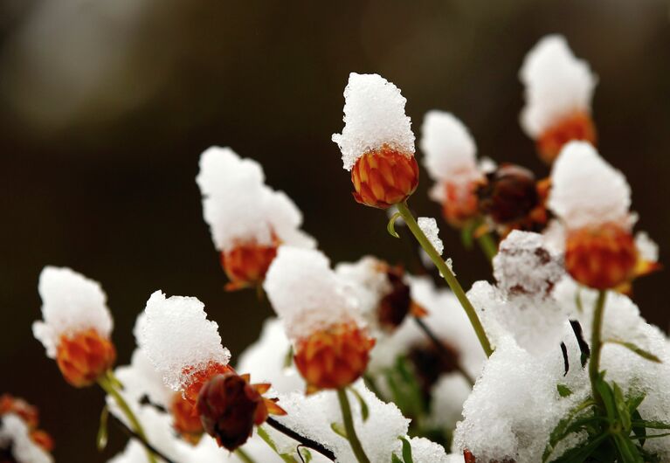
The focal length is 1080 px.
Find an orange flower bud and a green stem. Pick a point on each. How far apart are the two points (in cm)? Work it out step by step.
Orange flower bud: at (233, 408), depth ≈ 29.8 cm
Green stem: at (446, 276), depth ≈ 32.4 cm
Offset across the image ≈ 7.1 cm
Depth offset = 32.4 - 29.8 = 2.6 cm
Straight-line distance = √(offset across the image² + depth offset²) = √(7.1² + 2.6²) = 7.6 cm
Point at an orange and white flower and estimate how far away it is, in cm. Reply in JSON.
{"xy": [594, 218], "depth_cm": 27.4}
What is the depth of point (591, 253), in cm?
27.0
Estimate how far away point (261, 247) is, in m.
0.41
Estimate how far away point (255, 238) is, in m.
0.41
